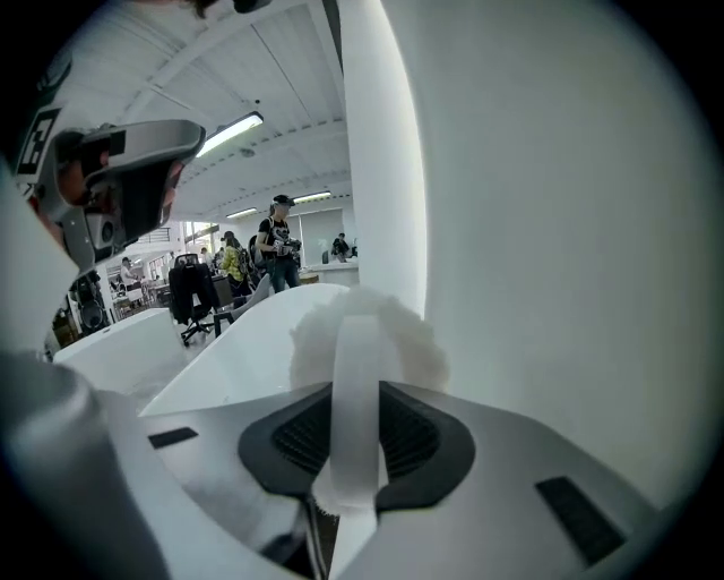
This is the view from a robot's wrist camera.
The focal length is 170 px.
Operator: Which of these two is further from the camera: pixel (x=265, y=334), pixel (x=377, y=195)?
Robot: Pixel (x=265, y=334).
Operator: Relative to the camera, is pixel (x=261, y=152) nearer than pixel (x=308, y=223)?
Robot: Yep.
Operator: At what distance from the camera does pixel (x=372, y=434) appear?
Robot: 3.2 inches.
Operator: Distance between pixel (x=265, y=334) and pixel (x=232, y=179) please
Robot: 156.2 inches.
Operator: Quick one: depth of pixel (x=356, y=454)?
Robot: 3.0 inches.
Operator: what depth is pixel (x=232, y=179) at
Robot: 107.8 inches.
